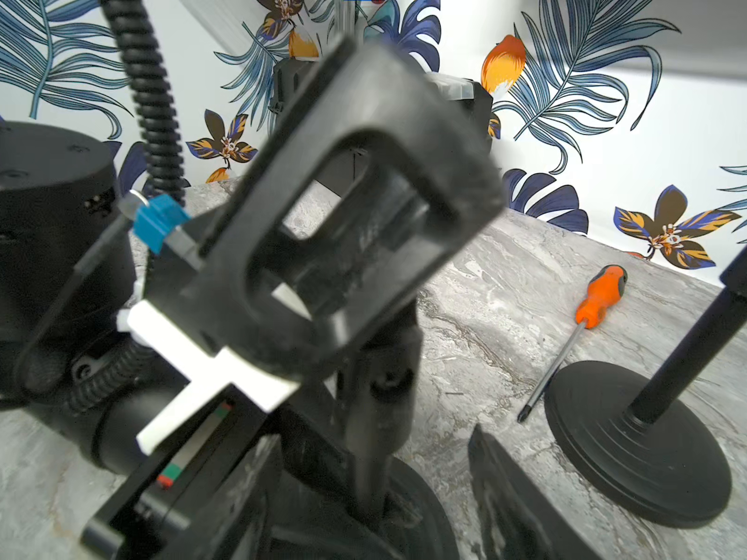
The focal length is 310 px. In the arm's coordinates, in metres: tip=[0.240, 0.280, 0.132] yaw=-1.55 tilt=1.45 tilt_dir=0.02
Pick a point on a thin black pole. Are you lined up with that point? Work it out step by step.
Thin black pole: at (731, 310)
Where the gripper would land if it went straight down: (381, 453)
Error right in the picture ≈ 0.193 m
Error up in the picture ≈ 0.084 m
Picture right, in the arm's axes = (cos(yaw), sin(yaw)) = (cos(-1.55), sin(-1.55)) = (0.021, -1.000)
Picture up, in the arm's axes = (-sin(yaw), cos(yaw)) = (1.000, 0.021)
Move = error right × picture right + error up × picture up = 0.193 × (0.021, -1.000) + 0.084 × (1.000, 0.021) = (0.088, -0.191) m
Goal = tip + move = (0.240, 0.280) + (0.088, -0.191) = (0.328, 0.089) m
Length of the move = √(0.088² + (-0.191)²) = 0.210 m
Lined up (within 0.02 m)? 0.210 ≥ 0.02, so no
